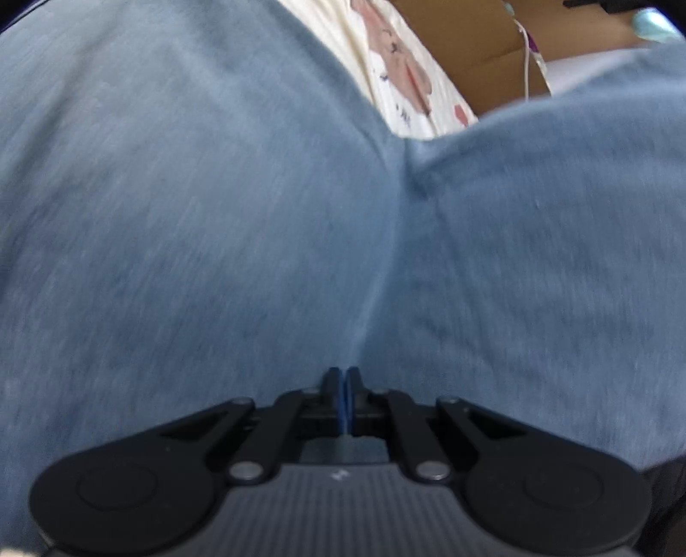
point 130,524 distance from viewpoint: 1.4 inches
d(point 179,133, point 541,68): 27.0 inches
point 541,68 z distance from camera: 16.3 inches
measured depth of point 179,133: 3.9 inches
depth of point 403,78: 11.7 inches
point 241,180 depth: 4.7 inches
